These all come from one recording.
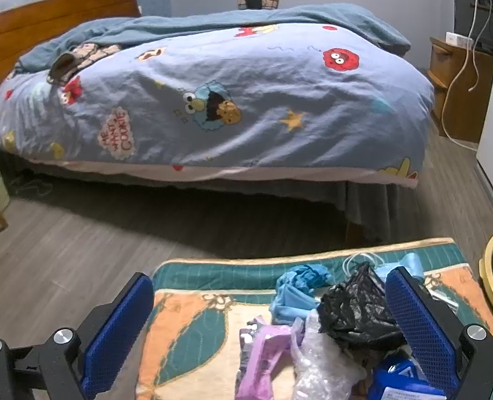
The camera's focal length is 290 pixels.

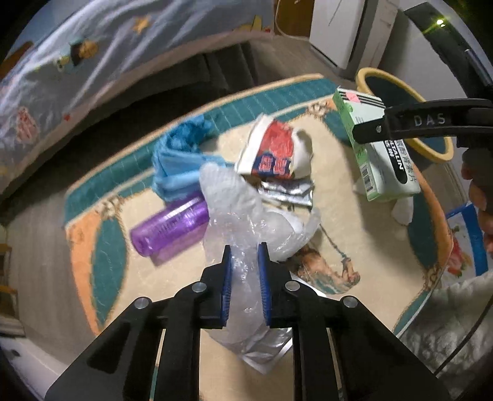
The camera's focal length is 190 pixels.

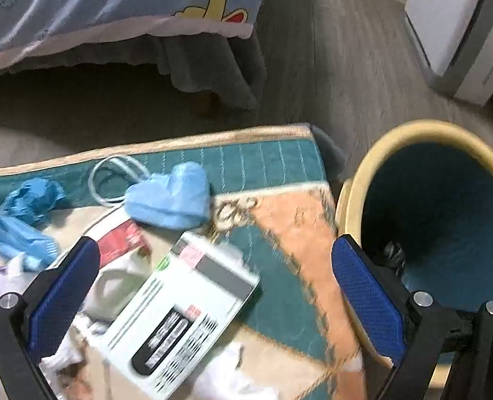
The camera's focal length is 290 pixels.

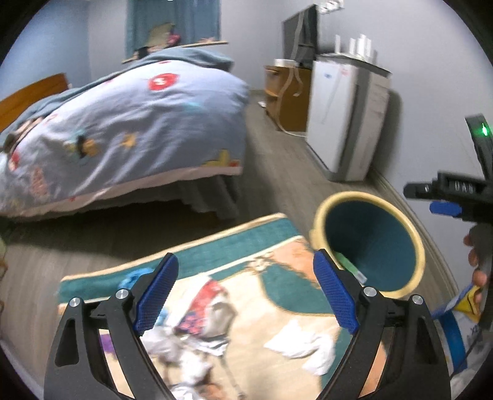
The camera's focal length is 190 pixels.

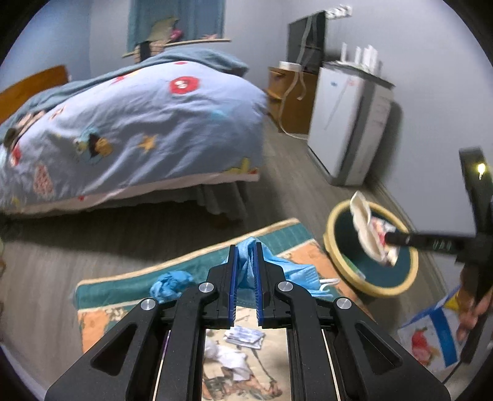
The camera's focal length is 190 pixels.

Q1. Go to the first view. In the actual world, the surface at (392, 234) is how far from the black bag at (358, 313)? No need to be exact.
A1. Roughly 58 cm in a straight line.

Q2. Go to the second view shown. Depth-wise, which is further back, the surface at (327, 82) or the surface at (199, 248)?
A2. The surface at (327, 82) is the more distant one.

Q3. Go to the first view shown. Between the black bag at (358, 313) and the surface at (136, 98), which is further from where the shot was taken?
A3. The surface at (136, 98), by depth.

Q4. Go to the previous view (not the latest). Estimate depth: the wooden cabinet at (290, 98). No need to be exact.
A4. I'd say 116 cm.

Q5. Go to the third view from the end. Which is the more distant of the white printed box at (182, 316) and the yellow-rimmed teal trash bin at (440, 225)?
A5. It's the yellow-rimmed teal trash bin.

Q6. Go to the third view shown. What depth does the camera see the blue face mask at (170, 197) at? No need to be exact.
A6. Roughly 23 cm from the viewpoint.

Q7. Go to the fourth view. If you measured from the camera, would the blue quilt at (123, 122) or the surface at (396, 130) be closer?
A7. The blue quilt at (123, 122) is nearer the lens.

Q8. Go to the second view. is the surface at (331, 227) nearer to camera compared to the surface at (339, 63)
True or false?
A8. True

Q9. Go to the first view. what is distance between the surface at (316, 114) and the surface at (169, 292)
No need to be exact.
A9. Close to 42 cm.

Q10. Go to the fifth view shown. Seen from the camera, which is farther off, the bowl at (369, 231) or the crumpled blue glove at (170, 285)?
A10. Looks like the crumpled blue glove.

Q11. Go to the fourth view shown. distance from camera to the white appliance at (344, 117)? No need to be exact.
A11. It's roughly 66 cm from the lens.

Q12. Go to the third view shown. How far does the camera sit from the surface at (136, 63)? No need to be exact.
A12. About 44 cm.

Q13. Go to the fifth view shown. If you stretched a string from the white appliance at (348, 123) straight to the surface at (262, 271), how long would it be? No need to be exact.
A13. roughly 85 cm

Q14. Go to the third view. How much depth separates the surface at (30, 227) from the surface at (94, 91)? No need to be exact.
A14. Around 40 cm, I think.

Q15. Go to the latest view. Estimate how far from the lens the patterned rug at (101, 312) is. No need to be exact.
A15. Maybe 23 cm.

